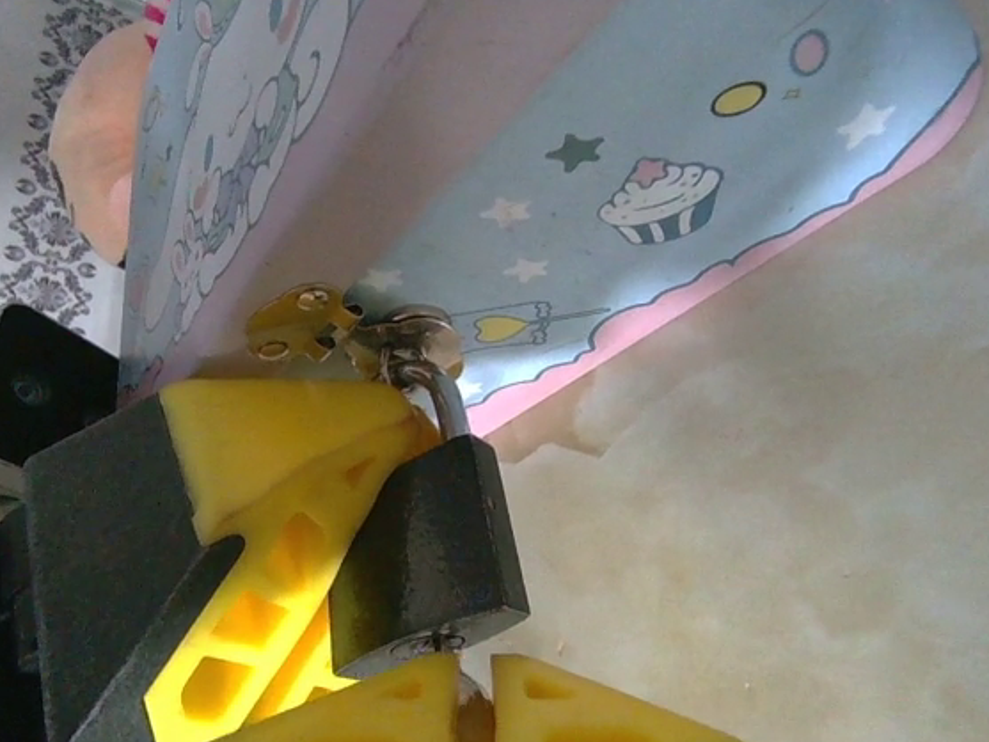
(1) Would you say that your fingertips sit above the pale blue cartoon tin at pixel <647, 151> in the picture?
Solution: no
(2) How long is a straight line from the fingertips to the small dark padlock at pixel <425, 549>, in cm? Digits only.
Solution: 2.0
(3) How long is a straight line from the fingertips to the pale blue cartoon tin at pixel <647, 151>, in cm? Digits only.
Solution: 7.5
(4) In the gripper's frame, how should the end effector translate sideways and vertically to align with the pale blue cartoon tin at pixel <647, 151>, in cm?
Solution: right by 2.3 / up by 6.5
